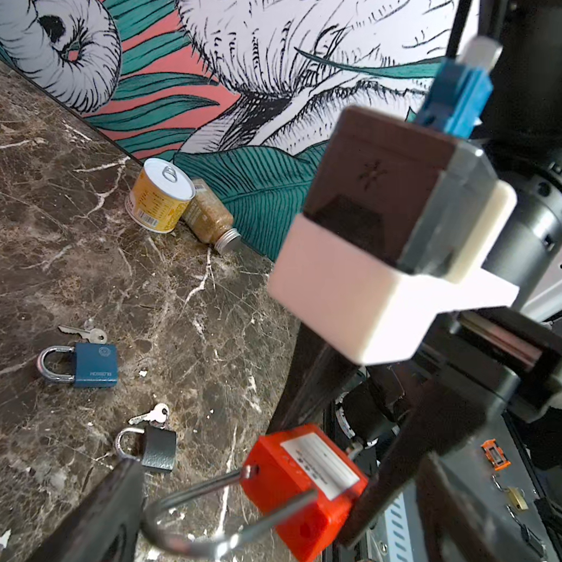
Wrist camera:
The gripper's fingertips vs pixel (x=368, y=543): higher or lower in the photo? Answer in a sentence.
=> In the photo, the gripper's fingertips appear higher than pixel (x=368, y=543).
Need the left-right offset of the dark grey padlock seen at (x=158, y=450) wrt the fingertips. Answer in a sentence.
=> The lateral offset of the dark grey padlock seen at (x=158, y=450) from the gripper fingertips is 3.8 inches to the left.
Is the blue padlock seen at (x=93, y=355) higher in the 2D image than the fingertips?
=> Yes.
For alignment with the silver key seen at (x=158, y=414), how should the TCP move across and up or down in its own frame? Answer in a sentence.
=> To line the gripper up with the silver key seen at (x=158, y=414) in its own frame, it should move 4.1 inches to the left and 7.0 inches down.
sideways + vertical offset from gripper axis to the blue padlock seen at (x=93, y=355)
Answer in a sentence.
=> To center the blue padlock seen at (x=93, y=355) on the tool axis, the gripper moves 6.2 inches to the left and 4.8 inches down.
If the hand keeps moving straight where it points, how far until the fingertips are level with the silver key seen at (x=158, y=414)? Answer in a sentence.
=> Ignoring sideways offset, the silver key seen at (x=158, y=414) is ahead of the fingertips along the approach axis by 7.2 inches.
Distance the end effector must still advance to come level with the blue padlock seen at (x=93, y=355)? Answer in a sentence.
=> The remaining forward travel before the fingers are even with the blue padlock seen at (x=93, y=355) is 7.7 inches.
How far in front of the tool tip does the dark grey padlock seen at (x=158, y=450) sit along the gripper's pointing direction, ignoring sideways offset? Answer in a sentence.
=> Looking down the gripper's axis, the fingertips are behind the dark grey padlock seen at (x=158, y=450) by 5.9 inches.
